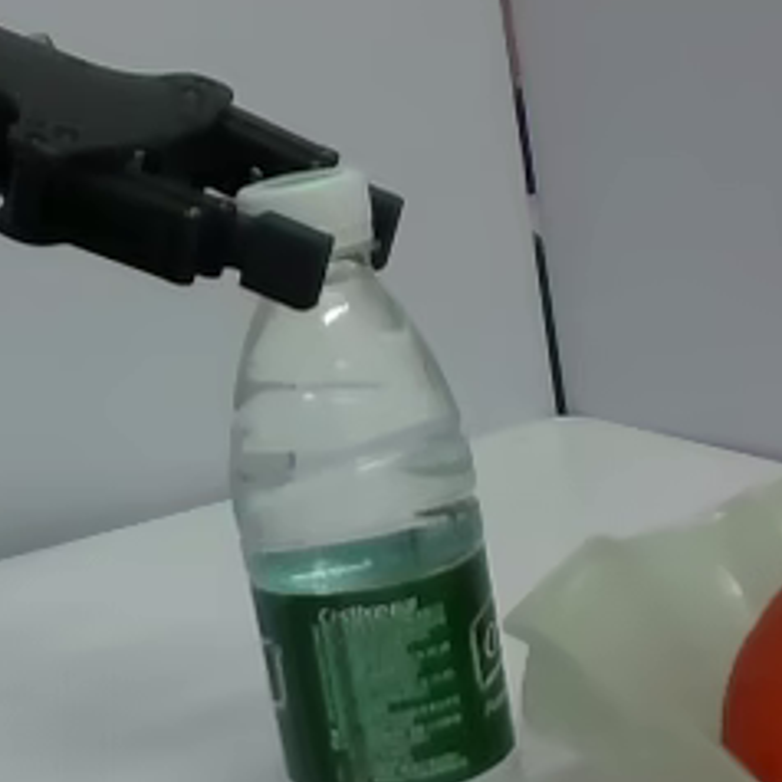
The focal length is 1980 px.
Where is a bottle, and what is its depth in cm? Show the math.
Location: (349, 455)
Opposite edges: (246, 558), (477, 521)
Size in the image = sqrt((477 - 246)^2 + (558 - 521)^2) = 234 px
Actual size: about 5.9 cm
Depth = focal length * actual size / size in the image = 1980 * 5.9 / 234 = 49.9 cm
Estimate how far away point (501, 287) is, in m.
0.975
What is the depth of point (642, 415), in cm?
93.2
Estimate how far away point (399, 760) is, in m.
0.486
